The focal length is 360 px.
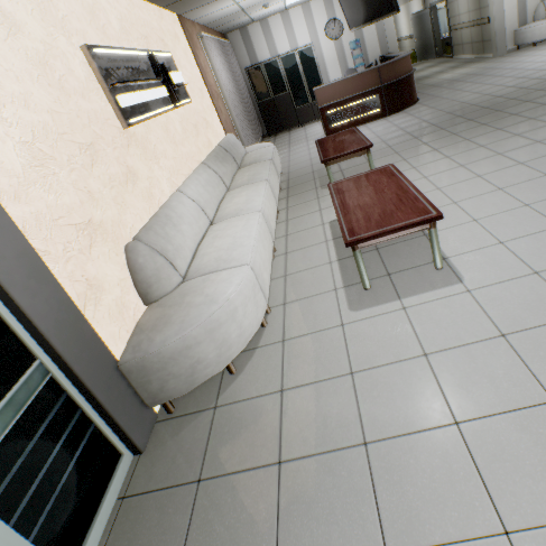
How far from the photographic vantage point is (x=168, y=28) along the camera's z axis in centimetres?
558

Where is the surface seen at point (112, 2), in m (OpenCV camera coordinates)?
(-1.80, -3.06, 3.92)

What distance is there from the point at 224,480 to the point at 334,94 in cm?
839

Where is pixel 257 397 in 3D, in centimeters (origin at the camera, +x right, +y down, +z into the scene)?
(-10, 86, 261)

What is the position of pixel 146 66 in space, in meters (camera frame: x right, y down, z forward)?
(-1.51, -2.49, 4.21)

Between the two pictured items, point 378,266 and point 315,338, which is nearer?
point 315,338

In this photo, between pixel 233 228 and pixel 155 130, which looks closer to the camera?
pixel 233 228

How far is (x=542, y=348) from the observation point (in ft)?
6.79

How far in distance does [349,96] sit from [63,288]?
799 cm

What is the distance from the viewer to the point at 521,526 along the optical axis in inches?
59.1

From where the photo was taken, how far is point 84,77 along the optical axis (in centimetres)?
306

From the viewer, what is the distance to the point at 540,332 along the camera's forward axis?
2155 millimetres

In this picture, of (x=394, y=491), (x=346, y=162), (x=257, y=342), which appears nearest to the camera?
(x=394, y=491)

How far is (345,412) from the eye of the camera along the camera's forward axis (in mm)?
2245

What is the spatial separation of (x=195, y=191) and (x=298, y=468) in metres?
3.14

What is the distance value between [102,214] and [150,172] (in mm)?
1101

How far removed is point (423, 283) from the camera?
9.63 ft

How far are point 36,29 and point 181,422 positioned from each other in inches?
120

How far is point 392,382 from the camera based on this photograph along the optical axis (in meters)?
2.28

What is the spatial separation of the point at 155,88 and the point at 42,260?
3.06 metres

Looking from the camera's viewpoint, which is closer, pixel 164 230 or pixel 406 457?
pixel 406 457

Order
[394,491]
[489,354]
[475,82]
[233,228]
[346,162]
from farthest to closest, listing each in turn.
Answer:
[475,82], [346,162], [233,228], [489,354], [394,491]

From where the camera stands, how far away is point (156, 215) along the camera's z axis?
3.36m
